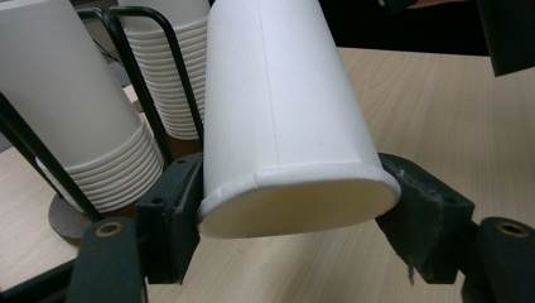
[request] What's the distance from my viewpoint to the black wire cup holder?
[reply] 13.5 cm
